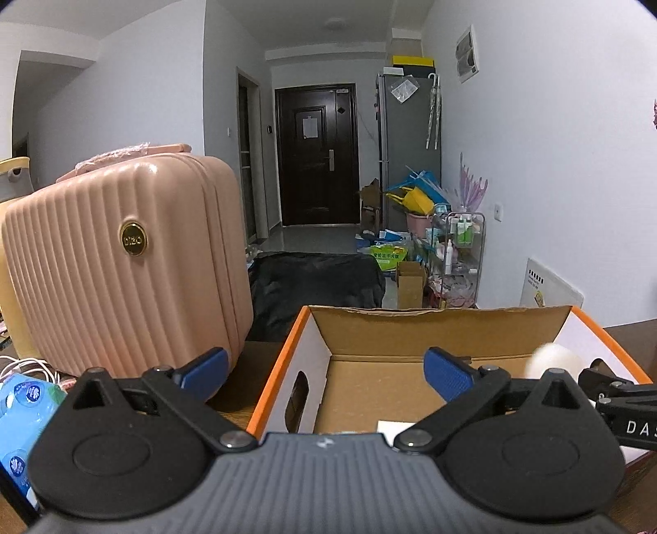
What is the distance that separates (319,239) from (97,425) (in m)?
3.835

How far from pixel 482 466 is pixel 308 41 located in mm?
4511

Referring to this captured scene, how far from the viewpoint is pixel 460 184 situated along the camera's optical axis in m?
2.043

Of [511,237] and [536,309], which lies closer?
[536,309]

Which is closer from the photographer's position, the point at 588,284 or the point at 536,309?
the point at 536,309

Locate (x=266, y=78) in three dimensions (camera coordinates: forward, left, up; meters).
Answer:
(3.596, 0.844, 2.722)

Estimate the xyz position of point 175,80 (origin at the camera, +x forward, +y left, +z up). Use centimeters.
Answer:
(195.9, 126.3, 161.4)

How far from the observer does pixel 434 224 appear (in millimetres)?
1951

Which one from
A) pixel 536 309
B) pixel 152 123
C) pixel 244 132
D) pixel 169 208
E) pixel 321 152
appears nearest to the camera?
pixel 169 208

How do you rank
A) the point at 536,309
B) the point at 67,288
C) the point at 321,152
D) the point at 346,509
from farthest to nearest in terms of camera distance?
the point at 321,152, the point at 536,309, the point at 67,288, the point at 346,509

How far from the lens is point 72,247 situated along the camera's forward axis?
204 millimetres

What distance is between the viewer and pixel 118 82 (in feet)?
6.369

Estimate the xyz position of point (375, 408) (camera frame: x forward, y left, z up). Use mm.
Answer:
(270, -46, -128)

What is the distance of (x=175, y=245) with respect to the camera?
20.5cm

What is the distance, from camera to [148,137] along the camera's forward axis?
2141mm

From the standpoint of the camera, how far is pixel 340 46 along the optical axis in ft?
11.013

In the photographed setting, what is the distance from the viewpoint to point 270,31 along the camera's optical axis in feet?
9.268

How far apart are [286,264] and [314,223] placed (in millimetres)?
3586

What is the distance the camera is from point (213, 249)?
252 mm

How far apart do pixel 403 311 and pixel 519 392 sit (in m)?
0.234

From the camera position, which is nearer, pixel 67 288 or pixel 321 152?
pixel 67 288

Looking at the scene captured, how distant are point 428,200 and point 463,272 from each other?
72.7 centimetres

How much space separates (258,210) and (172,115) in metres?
1.781
